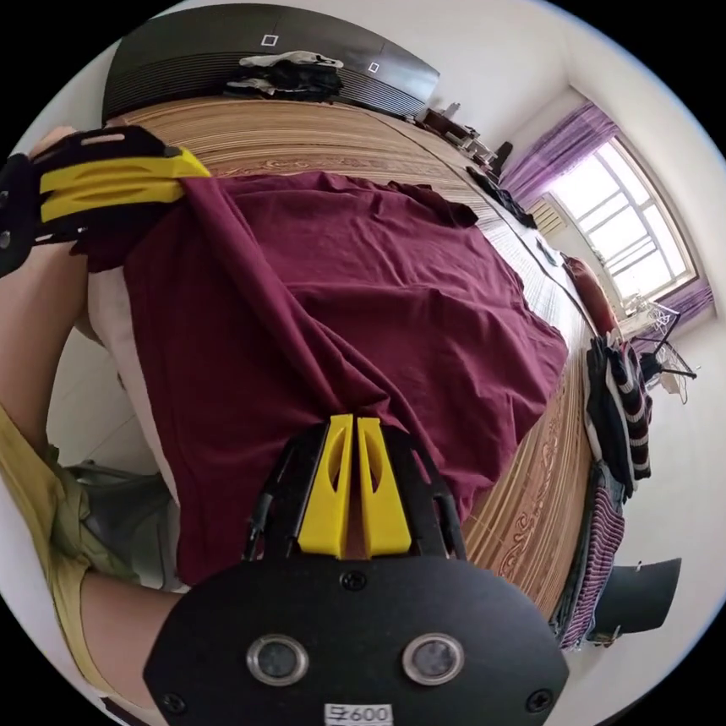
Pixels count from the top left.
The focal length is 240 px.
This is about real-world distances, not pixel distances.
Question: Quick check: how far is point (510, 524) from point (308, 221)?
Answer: Straight line: 0.567 m.

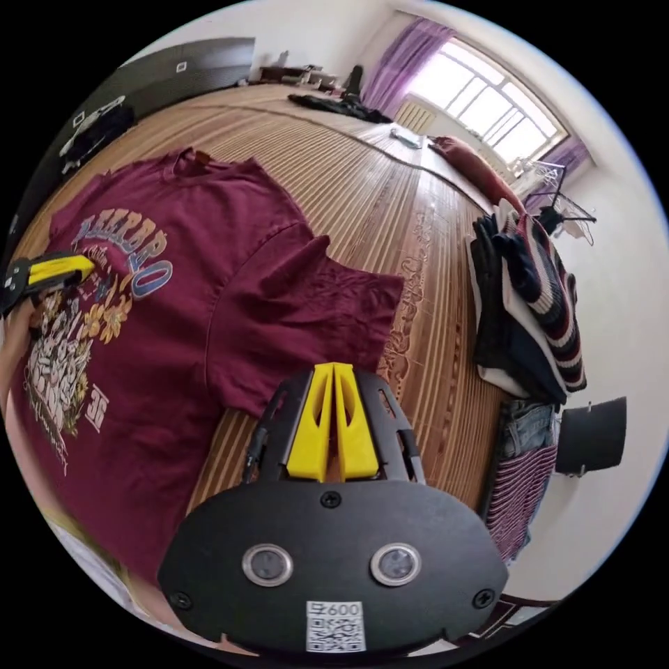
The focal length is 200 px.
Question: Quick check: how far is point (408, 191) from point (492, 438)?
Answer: Straight line: 0.660 m.

